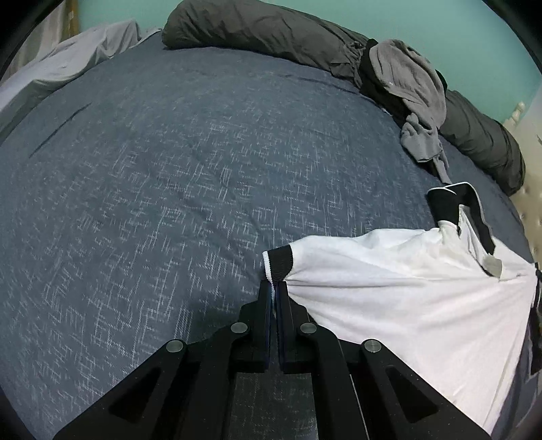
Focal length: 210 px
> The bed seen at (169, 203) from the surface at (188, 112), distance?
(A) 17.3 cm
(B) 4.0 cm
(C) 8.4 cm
A
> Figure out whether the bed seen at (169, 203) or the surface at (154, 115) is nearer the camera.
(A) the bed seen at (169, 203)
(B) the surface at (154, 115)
A
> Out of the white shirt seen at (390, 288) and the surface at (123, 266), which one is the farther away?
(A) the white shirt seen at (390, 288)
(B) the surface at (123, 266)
A
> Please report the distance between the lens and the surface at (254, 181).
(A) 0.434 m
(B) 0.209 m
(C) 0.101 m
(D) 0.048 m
B
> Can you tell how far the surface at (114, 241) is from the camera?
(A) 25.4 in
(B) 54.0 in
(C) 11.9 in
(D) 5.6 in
D
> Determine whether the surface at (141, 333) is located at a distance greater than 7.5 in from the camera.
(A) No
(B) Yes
A
